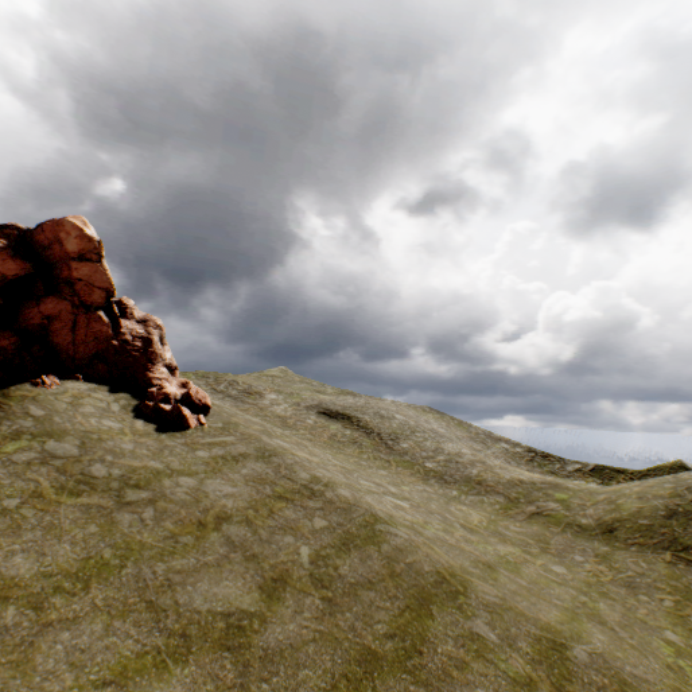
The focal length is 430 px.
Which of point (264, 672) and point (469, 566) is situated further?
point (469, 566)

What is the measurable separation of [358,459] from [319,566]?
2027 cm

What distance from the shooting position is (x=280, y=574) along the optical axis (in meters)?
13.2

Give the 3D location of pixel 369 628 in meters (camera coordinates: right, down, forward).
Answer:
(0.65, 7.57, 12.04)

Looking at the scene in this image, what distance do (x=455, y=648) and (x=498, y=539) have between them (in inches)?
498

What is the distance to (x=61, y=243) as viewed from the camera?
849 inches

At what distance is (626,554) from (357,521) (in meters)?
16.2

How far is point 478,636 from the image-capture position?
12.7m

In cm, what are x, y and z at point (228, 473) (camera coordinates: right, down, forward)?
(-468, 506, 1764)

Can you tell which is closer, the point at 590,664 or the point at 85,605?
the point at 85,605

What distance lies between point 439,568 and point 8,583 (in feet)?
39.4

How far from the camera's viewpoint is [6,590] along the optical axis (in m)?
10.2

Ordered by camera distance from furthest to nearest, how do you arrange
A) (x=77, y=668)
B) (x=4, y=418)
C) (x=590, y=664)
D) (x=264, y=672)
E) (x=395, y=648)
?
(x=4, y=418) > (x=590, y=664) > (x=395, y=648) > (x=264, y=672) > (x=77, y=668)

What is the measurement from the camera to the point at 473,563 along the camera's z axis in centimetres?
1708

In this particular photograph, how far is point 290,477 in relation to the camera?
60.7 feet

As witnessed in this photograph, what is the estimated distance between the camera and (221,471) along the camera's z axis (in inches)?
692

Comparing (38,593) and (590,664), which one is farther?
(590,664)

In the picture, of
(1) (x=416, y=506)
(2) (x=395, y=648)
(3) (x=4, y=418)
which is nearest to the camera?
(2) (x=395, y=648)

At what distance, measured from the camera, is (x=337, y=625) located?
39.1 feet

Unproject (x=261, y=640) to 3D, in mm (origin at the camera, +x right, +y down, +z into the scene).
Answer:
(-2031, 7140, 10975)

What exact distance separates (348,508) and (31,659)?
10201 millimetres

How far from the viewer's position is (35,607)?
33.0 feet

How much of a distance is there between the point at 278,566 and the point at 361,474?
1254 centimetres
